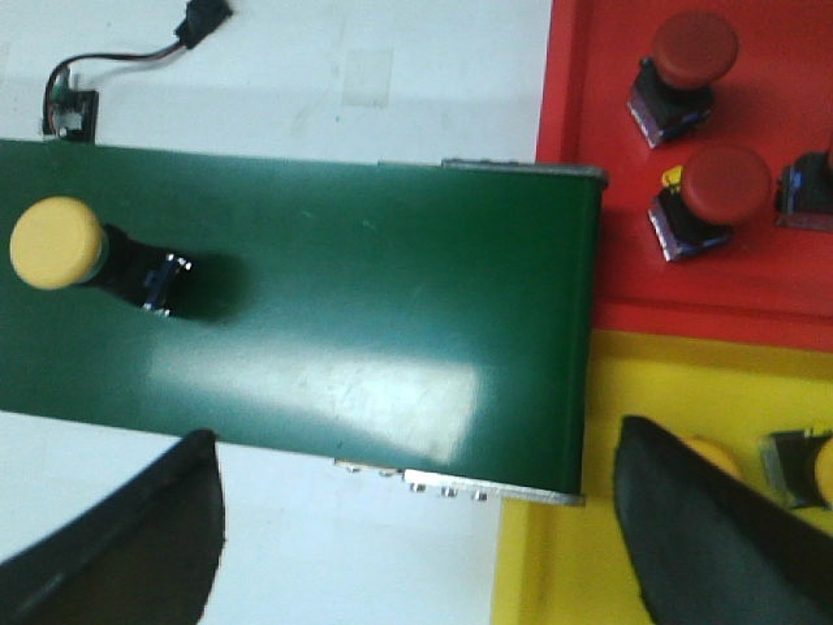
Need to align with the yellow tray at column 573, row 573: what's my horizontal and vertical correction?
Right by 7.9 centimetres and down by 18.1 centimetres.

How far off are the gripper fingertips from the red tray at column 730, row 281?
Approximately 28.9 centimetres.

Find the depth of the yellow tray at column 573, row 573.
Approximately 33.5 centimetres.

